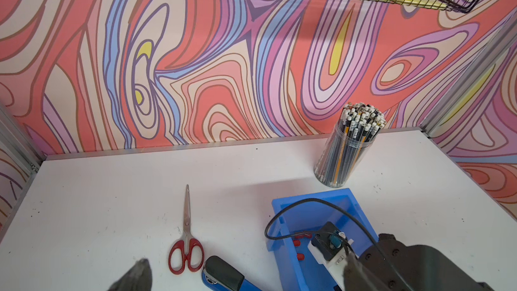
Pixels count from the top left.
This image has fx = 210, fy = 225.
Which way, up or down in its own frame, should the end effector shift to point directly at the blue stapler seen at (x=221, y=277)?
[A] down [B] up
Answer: [A] down
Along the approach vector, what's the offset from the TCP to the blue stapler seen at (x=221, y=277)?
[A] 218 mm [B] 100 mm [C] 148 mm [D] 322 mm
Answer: [C] 148 mm
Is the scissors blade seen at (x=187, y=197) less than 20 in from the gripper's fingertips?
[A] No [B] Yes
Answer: [B] Yes
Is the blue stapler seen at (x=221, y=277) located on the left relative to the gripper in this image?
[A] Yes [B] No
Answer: [A] Yes
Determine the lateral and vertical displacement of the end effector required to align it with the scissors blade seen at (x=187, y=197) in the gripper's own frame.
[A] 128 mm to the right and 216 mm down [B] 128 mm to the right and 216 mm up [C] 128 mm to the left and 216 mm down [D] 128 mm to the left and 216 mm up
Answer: [C] 128 mm to the left and 216 mm down
